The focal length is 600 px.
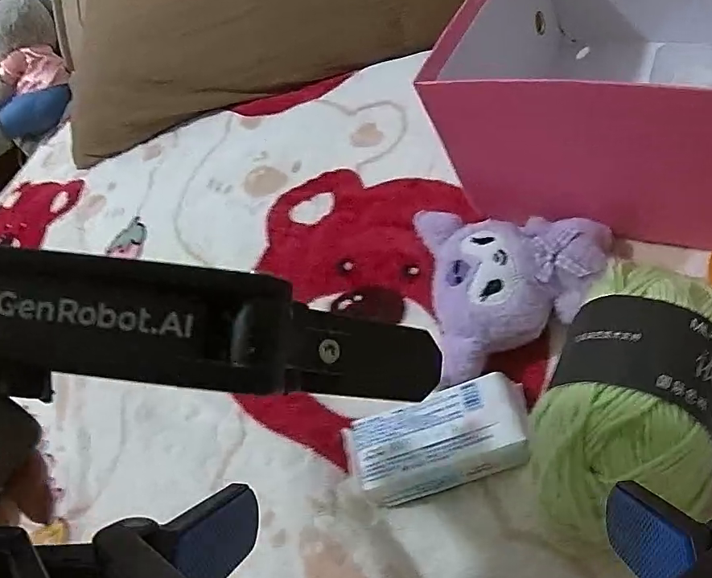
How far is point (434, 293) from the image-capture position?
31.1cm

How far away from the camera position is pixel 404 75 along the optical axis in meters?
0.488

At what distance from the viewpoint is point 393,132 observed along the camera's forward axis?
1.474 feet

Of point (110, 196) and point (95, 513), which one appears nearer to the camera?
point (95, 513)

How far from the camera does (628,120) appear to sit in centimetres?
23.5

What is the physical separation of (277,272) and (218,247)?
0.262 feet

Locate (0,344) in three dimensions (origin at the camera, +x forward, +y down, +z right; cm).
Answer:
(9.1, 0.8, -6.3)

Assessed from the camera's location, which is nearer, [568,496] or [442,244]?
[568,496]

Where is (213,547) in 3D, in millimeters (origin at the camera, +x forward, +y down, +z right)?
(102, 47, -28)

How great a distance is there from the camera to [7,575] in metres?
0.074

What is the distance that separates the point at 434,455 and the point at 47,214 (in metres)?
0.609

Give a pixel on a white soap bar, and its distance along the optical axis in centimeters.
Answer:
[435, 438], 26.5 centimeters

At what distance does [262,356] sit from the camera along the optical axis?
0.113 m

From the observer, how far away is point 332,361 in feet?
0.431

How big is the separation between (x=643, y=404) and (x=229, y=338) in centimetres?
14.0

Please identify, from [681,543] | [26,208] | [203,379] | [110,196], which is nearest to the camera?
[681,543]

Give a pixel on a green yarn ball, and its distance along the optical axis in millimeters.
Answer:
(636, 410), 181 millimeters

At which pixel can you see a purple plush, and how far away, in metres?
(500, 289), 0.283 metres

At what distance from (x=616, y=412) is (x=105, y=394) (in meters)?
0.355

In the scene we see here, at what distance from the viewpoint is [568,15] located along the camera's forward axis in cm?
40.9
